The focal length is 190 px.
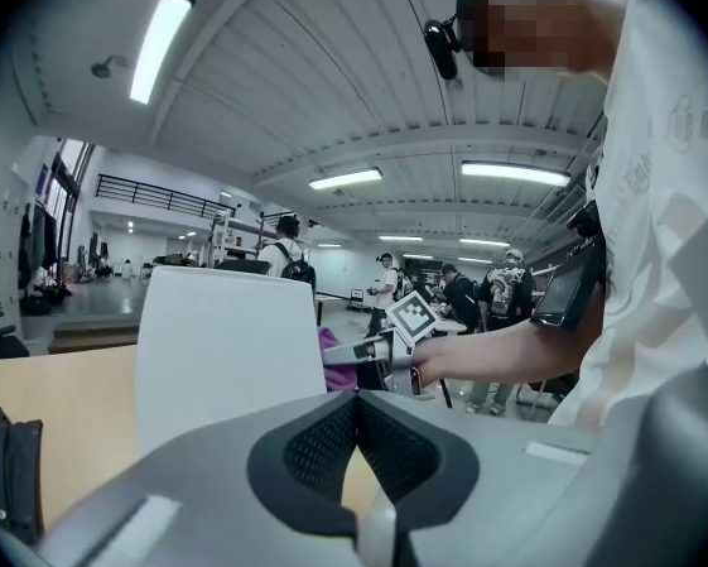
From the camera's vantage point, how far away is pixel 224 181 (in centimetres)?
275.9

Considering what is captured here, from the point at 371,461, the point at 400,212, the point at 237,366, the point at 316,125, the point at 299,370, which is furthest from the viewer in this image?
the point at 400,212

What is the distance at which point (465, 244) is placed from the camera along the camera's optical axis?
13.511 ft

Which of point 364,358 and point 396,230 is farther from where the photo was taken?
point 396,230

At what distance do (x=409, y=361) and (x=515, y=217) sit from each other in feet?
14.195

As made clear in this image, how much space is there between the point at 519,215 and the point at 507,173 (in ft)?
5.600

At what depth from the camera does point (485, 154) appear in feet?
5.987

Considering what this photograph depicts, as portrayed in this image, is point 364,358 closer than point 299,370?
No

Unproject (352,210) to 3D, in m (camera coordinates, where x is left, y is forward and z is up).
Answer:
(0.028, 4.126, 1.631)

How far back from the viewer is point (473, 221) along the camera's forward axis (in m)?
3.623

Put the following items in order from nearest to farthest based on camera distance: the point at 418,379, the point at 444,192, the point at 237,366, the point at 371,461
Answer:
the point at 371,461, the point at 237,366, the point at 418,379, the point at 444,192

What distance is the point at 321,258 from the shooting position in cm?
502.7

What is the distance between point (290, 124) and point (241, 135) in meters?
0.766

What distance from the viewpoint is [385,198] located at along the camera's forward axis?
3.652m

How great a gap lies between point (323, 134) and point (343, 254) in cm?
296.2

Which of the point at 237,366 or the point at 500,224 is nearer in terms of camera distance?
the point at 237,366

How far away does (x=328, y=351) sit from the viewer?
27.0 cm

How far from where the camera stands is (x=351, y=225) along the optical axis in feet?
15.020

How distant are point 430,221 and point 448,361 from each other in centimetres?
434.2

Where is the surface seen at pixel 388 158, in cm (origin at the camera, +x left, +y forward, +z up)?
(-46.1, 236.1, 171.7)

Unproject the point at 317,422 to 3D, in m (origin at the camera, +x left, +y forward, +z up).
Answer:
(0.016, 0.069, -0.059)

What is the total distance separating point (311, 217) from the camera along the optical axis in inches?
165.98

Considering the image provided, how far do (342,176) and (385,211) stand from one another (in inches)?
64.43
